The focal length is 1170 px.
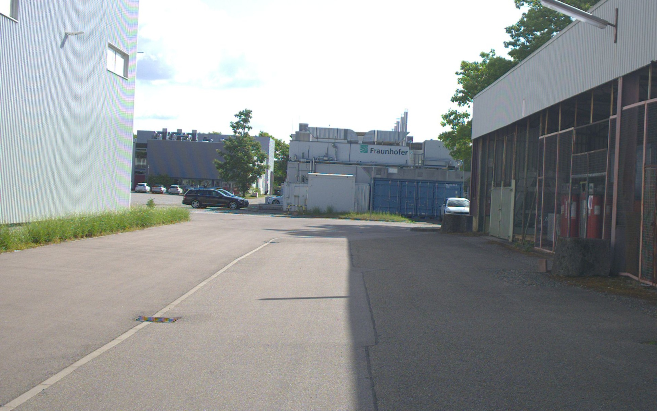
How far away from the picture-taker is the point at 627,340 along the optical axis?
12.8m

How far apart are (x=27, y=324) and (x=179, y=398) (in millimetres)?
4773

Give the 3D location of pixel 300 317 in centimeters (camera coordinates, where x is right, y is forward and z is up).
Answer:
(-32, 1467, -144)

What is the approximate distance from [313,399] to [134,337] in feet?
14.0

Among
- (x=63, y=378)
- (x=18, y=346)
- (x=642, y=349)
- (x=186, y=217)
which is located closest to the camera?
(x=63, y=378)

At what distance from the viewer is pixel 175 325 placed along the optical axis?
13.9 meters

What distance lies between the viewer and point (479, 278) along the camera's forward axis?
22.0 meters

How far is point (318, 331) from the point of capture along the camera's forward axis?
13.1 meters

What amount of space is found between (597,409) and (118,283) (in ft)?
36.8

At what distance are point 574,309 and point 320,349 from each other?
5846 mm

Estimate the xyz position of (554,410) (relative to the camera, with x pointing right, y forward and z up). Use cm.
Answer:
(162, 832, -147)

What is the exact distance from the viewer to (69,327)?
12.9 m

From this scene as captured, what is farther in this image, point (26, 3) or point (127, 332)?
point (26, 3)

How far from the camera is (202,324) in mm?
13940

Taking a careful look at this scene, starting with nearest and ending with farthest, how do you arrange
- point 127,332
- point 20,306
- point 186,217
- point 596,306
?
point 127,332 → point 20,306 → point 596,306 → point 186,217

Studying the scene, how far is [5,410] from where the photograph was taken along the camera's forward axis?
8.17 metres

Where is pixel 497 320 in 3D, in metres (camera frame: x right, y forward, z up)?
(2.13, 14.56, -1.46)

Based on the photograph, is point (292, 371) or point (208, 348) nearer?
point (292, 371)

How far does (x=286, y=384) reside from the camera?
926cm

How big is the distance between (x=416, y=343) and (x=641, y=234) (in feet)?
37.6

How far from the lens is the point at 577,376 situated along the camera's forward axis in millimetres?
10091

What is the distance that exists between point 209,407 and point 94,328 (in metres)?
4.75
